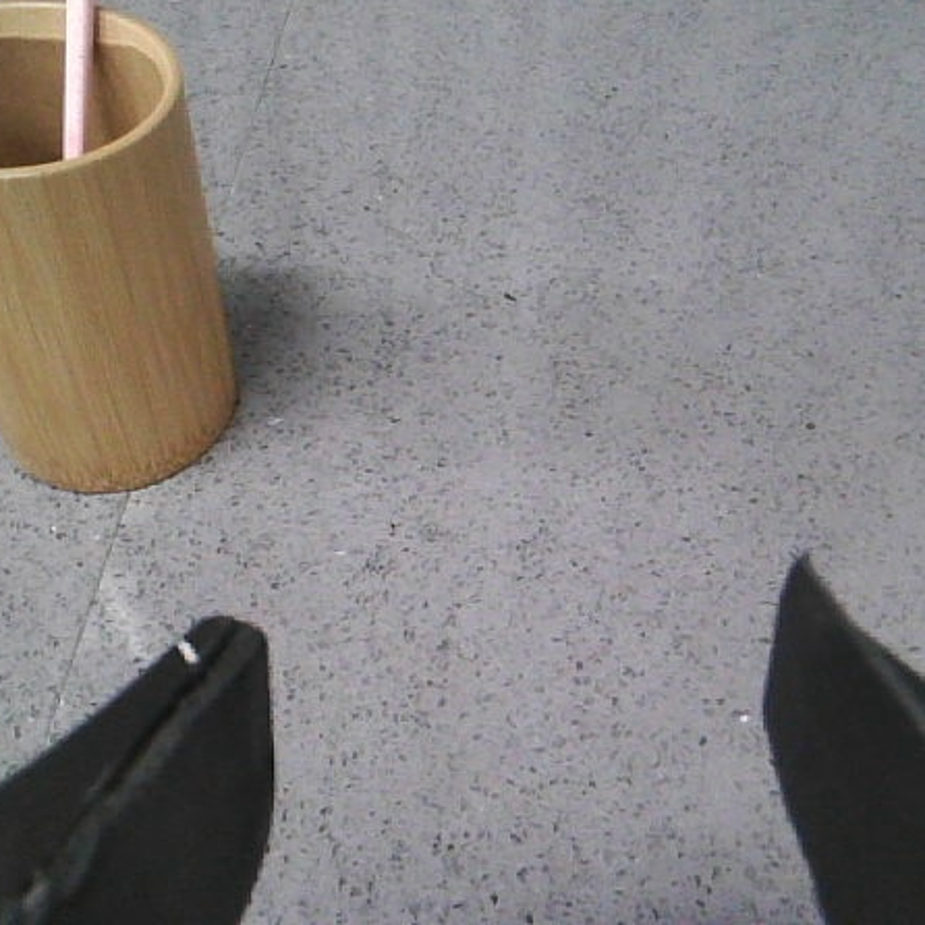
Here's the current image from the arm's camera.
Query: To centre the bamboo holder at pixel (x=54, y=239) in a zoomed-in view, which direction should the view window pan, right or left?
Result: left
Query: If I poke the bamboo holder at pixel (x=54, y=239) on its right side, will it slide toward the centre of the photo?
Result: no
